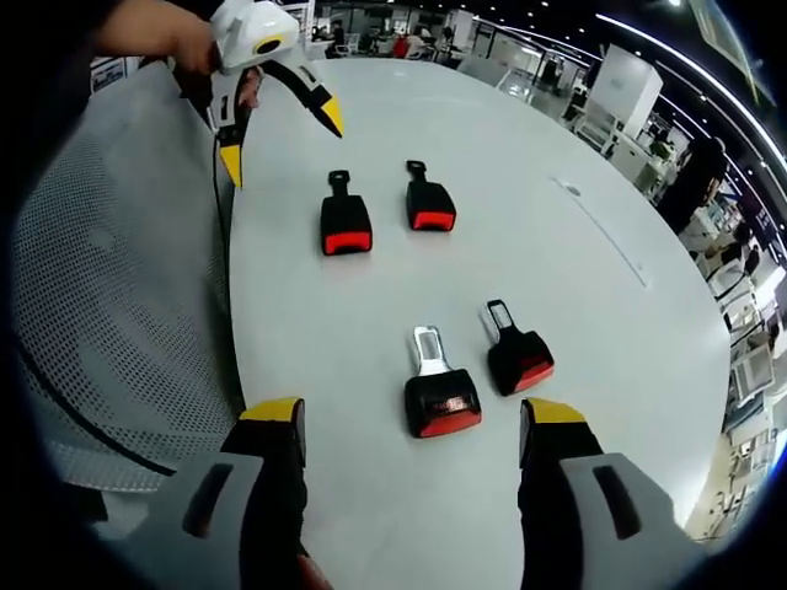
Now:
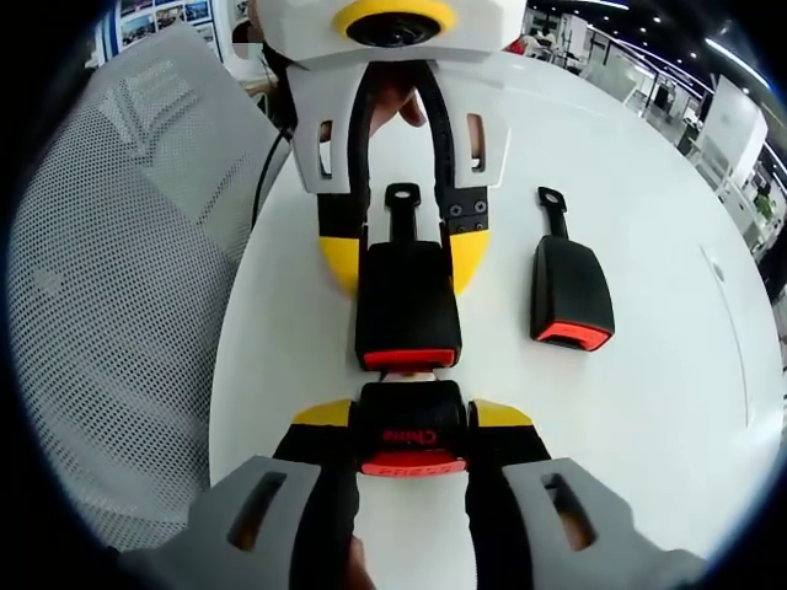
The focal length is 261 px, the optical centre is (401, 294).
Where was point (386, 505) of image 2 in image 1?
[355, 329]
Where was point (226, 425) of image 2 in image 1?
[253, 325]
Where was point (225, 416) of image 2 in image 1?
[251, 320]
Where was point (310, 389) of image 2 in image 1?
[299, 287]
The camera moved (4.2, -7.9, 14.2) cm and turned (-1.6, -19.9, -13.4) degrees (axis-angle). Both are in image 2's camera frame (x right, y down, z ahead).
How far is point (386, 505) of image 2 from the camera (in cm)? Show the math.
In image 1: (355, 329)
Lens distortion: too large to triangulate
Depth ≈ 9.7 cm
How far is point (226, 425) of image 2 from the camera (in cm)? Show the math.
In image 1: (253, 325)
Lens distortion: too large to triangulate
Depth ≈ 11.4 cm
